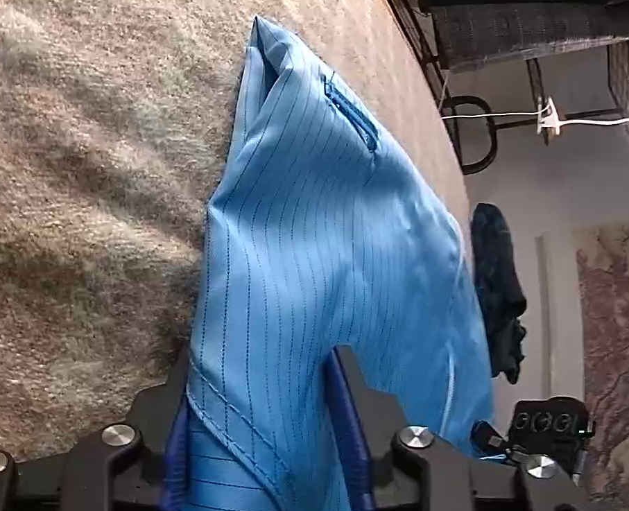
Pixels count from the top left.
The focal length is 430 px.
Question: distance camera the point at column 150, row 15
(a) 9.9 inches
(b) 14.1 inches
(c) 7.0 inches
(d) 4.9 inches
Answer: (d) 4.9 inches

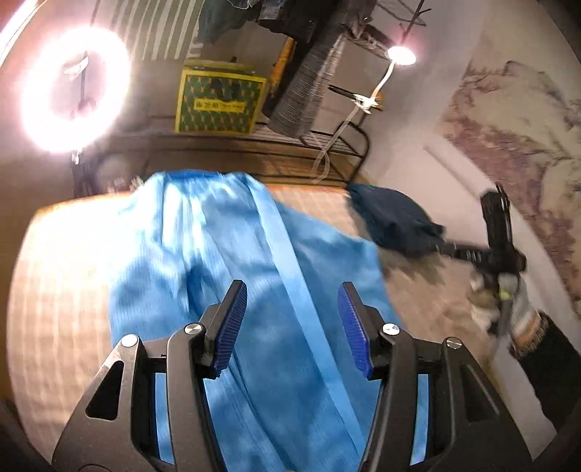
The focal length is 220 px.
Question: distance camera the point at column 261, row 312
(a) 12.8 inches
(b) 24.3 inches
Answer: (a) 12.8 inches

